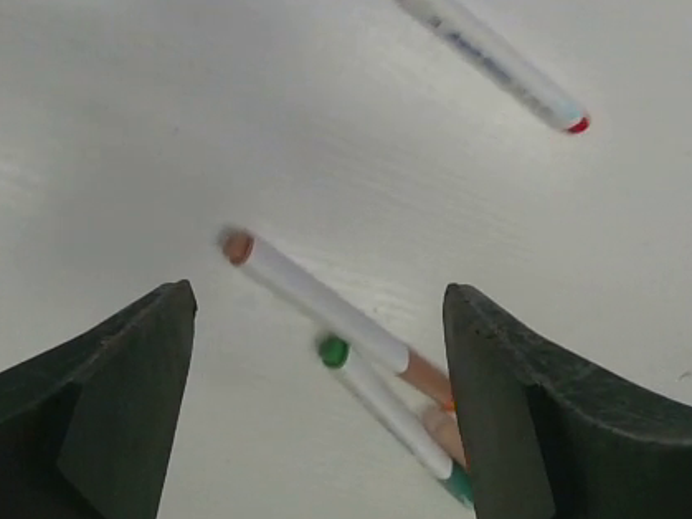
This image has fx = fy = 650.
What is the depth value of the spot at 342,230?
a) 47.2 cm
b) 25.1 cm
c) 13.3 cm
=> b) 25.1 cm
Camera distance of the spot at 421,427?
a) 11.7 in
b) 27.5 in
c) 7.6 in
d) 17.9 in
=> a) 11.7 in
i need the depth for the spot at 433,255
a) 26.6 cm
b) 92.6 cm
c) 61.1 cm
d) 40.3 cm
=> a) 26.6 cm
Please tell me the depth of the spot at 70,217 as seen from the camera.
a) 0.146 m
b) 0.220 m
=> b) 0.220 m
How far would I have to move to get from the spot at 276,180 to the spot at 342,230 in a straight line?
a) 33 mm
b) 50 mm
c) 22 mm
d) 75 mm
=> a) 33 mm
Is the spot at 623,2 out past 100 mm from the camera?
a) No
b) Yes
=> b) Yes
